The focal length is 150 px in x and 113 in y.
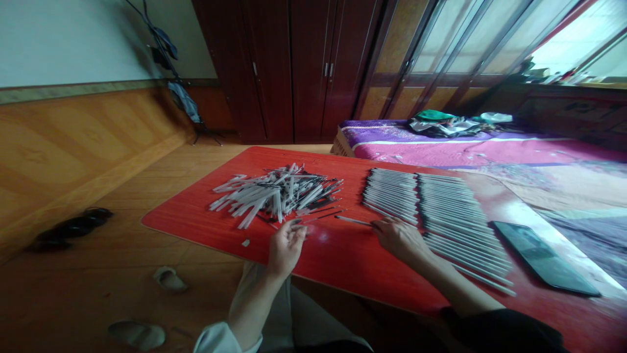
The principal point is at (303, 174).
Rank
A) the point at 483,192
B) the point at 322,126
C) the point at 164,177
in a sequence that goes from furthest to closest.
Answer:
the point at 322,126, the point at 164,177, the point at 483,192

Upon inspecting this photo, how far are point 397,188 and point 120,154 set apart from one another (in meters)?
2.40

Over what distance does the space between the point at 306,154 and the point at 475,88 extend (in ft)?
7.00

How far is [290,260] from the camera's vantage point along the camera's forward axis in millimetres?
259

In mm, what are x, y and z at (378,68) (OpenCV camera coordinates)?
(709, -1329, 1444)

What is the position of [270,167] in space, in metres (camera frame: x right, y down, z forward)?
(-0.125, -0.035, 0.587)

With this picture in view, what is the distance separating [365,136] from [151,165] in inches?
92.03

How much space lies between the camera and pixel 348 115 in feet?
5.99

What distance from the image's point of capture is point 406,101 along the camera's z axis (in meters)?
1.73

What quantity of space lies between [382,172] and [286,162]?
36.3 cm

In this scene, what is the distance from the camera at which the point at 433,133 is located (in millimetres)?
1254

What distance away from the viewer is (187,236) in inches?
14.01

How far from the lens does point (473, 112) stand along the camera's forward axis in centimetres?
182.3

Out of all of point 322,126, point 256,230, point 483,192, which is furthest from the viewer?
point 322,126

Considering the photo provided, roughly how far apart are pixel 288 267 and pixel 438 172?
650mm

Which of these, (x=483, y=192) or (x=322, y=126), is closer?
(x=483, y=192)

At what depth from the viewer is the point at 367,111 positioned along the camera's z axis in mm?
1810

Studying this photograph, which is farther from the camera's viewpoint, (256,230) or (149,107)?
(149,107)

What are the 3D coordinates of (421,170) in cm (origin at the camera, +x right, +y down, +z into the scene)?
(44.7, -2.1, 57.7)

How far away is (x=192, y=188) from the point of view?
49.5 centimetres

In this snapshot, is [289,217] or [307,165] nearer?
[289,217]

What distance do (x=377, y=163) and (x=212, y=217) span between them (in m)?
0.62

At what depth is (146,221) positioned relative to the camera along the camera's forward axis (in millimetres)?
398
